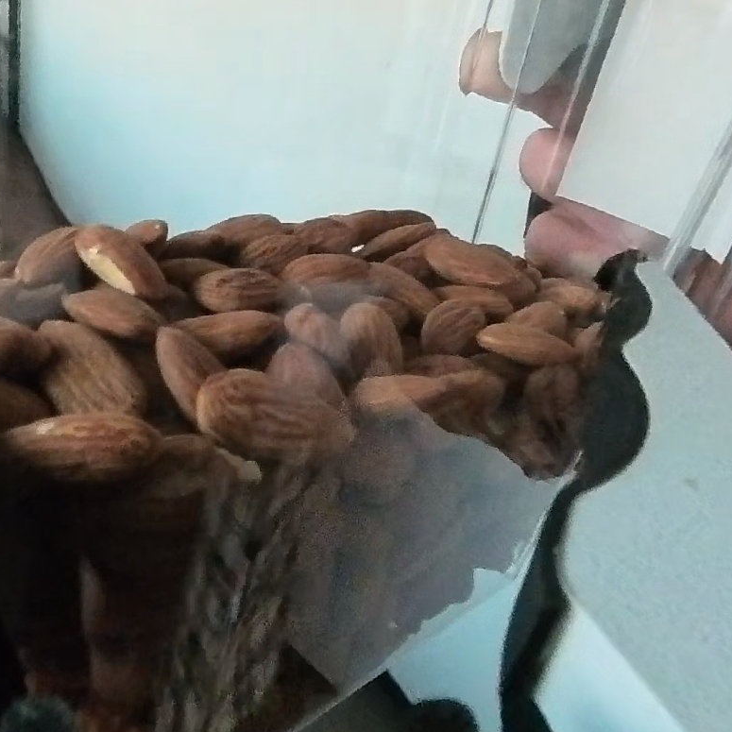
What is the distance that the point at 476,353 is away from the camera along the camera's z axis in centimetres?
14.2

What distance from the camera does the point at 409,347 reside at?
0.135 meters

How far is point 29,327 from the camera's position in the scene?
0.109 meters

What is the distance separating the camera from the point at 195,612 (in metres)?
0.111

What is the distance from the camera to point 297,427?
0.109 meters

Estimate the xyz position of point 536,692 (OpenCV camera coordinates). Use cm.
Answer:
(1.5, 3.1, 7.9)

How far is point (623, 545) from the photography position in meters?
0.080

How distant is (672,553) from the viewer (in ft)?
0.261

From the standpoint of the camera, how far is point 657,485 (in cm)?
8.7

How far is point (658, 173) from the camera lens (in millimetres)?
191
